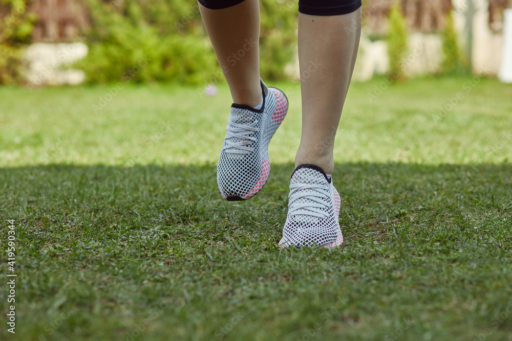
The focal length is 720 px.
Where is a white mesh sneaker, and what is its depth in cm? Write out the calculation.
Position in the image: (249, 145)
Endpoints: (229, 199), (270, 88)
Size in pixels = √((270 - 229)² + (199 - 88)²) = 118 px
Actual size ≈ 20.3 cm
Depth = focal length · actual size / size in pixels = 720 · 20.3 / 118 = 123.9 cm
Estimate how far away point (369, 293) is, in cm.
93.8
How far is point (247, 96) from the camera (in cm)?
122.9
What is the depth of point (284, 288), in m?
0.955
